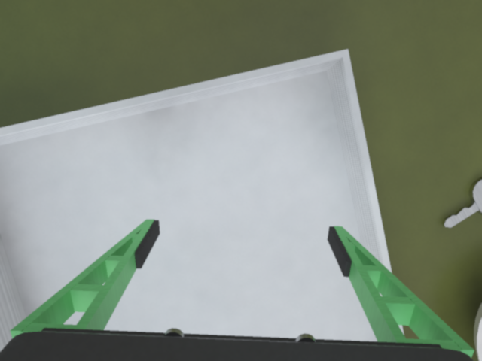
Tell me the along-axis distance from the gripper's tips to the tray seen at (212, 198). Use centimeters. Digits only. 3.3
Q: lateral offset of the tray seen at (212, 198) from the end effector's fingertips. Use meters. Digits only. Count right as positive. -0.019
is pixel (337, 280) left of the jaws No
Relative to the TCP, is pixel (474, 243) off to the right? Yes
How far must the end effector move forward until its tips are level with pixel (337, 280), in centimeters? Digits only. 2.5
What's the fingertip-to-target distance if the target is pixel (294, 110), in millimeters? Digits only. 79
